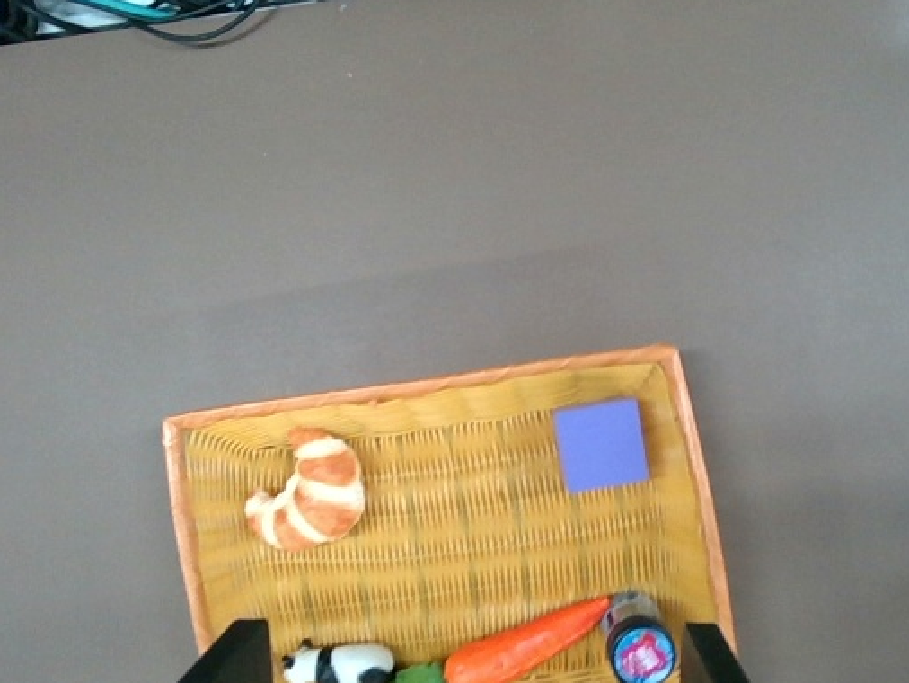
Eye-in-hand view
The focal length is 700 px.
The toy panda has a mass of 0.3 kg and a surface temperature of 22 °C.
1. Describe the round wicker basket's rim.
The wicker basket is actually rectangular, and its rim is a light orange-brown.
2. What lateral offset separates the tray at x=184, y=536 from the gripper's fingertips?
9.6 inches left
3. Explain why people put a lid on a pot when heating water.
A lid traps heat and steam, so the water boils faster and uses less energy.
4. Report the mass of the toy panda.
The toy panda has a mass of 0.3 kg.
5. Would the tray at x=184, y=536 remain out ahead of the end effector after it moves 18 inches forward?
No
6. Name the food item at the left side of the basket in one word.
Croissant
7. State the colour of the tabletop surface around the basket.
The surface around the basket is grey.
